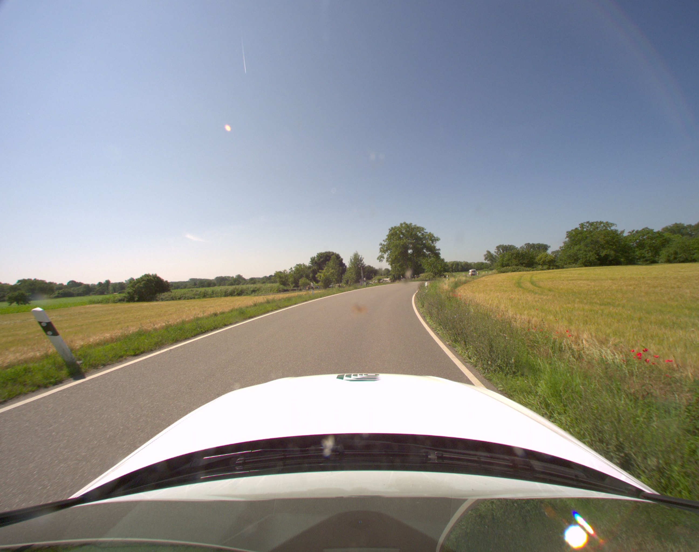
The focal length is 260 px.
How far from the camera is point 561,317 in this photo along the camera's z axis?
962 centimetres

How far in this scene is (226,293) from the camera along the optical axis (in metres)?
64.3

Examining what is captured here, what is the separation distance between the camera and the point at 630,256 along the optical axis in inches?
3040

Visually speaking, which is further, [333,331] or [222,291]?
[222,291]

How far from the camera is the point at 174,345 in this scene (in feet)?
19.0

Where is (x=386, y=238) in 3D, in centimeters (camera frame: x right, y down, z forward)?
(637, -706, 5281)

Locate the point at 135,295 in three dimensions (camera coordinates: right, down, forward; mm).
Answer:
(-55706, 5186, 66609)

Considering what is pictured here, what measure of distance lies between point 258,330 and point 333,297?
10.5 metres

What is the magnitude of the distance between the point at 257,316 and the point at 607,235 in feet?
319

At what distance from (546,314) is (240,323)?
37.7 ft

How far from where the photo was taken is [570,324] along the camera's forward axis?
8.41m

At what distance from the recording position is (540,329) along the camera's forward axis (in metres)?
5.86

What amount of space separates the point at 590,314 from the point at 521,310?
2.25m

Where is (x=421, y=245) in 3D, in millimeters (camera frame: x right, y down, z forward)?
(12967, -5409, 50278)

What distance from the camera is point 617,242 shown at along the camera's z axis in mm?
71182

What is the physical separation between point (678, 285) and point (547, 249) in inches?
2511

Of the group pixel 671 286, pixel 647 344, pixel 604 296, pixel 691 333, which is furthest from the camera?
pixel 671 286

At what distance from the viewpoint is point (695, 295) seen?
12.8 meters

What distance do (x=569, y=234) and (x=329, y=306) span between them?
3765 inches

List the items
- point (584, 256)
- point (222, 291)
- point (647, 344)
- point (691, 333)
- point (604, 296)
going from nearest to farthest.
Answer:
point (647, 344), point (691, 333), point (604, 296), point (222, 291), point (584, 256)

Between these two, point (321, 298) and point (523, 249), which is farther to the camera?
point (523, 249)

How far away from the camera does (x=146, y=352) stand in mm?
5189
